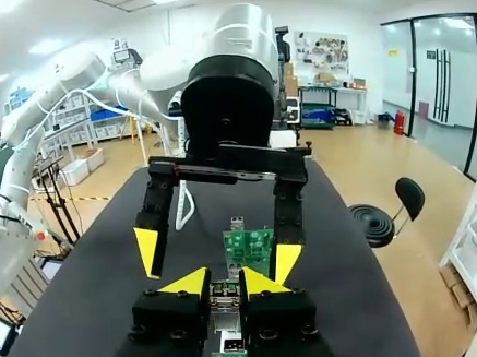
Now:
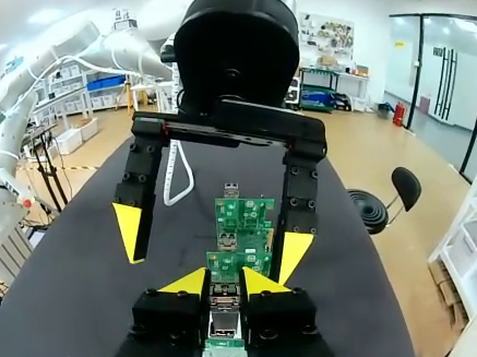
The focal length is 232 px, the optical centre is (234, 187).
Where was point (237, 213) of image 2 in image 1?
[243, 243]
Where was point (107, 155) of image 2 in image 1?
[117, 188]
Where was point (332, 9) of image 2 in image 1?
[324, 24]
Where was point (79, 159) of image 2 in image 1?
[86, 190]
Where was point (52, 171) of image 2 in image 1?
[61, 203]
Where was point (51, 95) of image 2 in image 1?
[56, 126]
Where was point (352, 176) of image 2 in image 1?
[356, 191]
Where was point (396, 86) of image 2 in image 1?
[394, 95]
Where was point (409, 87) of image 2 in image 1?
[407, 94]
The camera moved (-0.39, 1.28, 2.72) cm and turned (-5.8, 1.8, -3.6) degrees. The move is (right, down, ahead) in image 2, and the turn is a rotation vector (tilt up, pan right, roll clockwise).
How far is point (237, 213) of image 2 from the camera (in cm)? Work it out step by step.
In image 1: (243, 243)
Lens distortion: small
Corrected for the turn = (243, 243) rotated by (5.8, -1.8, 3.6) degrees = (233, 219)
Disparity in y = 219 - 213 = 6 px, too small to triangulate
Depth by eye ~ 25.9 cm
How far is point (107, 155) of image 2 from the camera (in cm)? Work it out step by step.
In image 1: (117, 188)
Lens distortion: too large to triangulate
Depth by eye ~ 235.9 cm
